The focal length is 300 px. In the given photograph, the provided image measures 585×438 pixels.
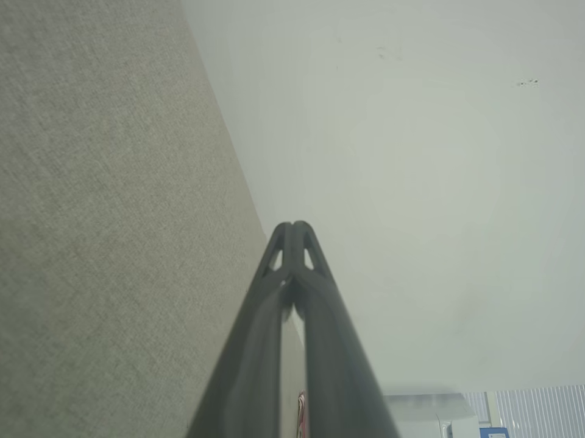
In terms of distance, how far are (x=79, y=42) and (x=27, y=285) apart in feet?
0.46

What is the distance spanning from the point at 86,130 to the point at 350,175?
52.0cm

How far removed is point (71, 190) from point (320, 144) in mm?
501

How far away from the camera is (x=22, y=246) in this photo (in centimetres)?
13.4

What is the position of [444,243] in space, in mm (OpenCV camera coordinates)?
(352, 57, 677)

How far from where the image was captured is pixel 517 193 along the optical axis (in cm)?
59.4

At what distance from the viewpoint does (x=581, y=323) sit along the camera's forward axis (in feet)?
2.47

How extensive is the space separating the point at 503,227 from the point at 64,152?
760mm

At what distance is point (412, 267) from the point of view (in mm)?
730

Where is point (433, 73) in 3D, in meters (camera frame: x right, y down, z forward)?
(0.252, -0.261, 0.510)

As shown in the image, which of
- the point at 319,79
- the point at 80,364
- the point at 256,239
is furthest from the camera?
the point at 319,79

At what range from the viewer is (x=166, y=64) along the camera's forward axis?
257mm

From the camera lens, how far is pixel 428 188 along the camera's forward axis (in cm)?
61.7

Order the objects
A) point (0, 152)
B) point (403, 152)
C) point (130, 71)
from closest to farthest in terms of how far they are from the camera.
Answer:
1. point (0, 152)
2. point (130, 71)
3. point (403, 152)

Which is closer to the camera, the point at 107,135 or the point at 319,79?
the point at 107,135

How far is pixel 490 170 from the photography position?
0.57 m

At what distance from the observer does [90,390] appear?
161 millimetres

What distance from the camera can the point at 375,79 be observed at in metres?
0.53

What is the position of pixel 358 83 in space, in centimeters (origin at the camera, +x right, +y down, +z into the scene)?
(12.1, -24.9, 53.3)

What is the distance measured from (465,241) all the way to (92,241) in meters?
0.71

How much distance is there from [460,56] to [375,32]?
15.5cm
